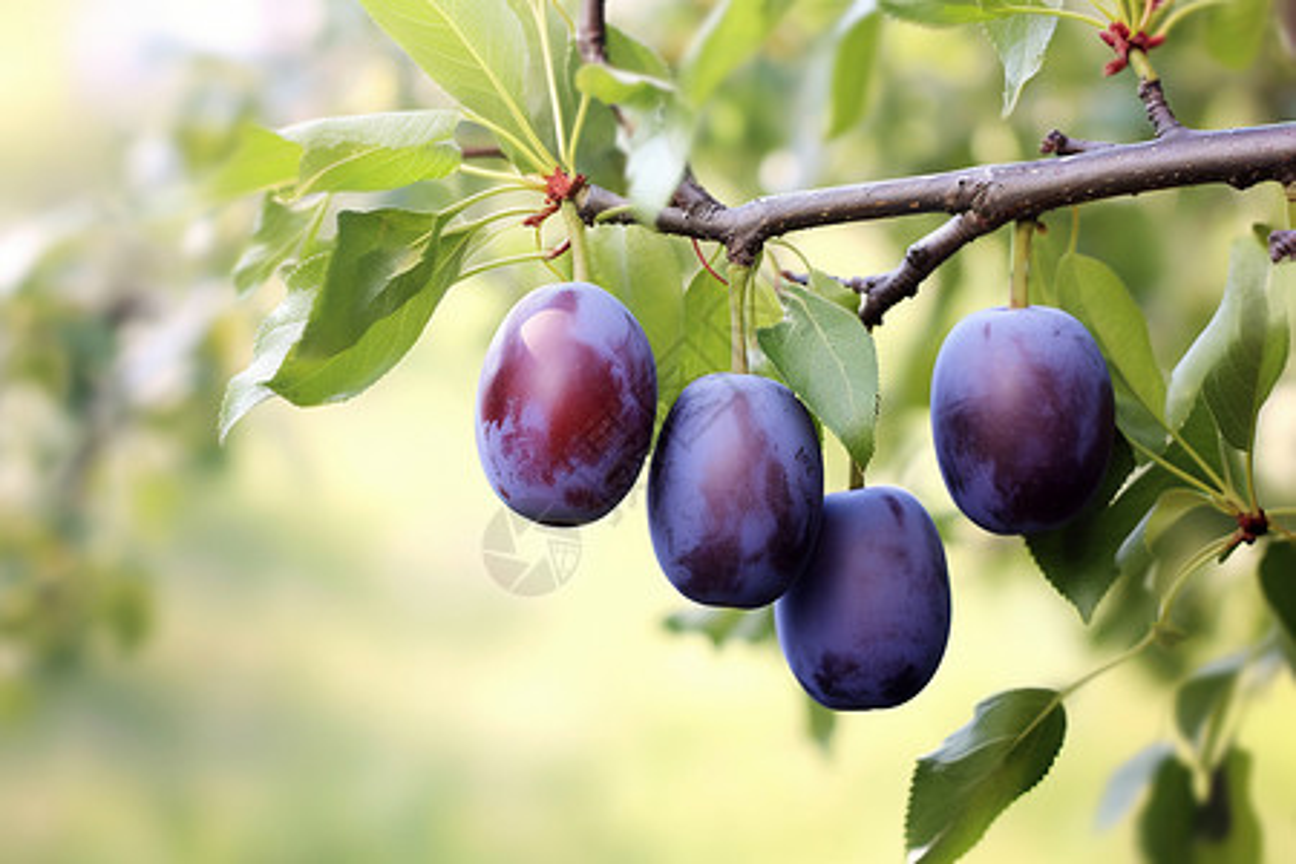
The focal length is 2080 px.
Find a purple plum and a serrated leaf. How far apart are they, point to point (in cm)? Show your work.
Purple plum: at (1020, 419), depth ≈ 42.6 cm
Serrated leaf: at (372, 303), depth ≈ 42.1 cm
Gap across the image ≈ 13.4 cm
Depth gap = 42.6 - 42.1 = 0.5 cm
Straight-line distance = √(gap across the image² + depth gap²) = √(13.4² + 0.5²) = 13.4 cm
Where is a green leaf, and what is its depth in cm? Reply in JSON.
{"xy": [1236, 349], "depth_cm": 45.4}
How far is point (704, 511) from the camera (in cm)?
42.0
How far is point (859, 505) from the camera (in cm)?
45.3
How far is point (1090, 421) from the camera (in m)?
0.43
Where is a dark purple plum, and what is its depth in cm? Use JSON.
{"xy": [565, 404], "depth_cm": 41.7}
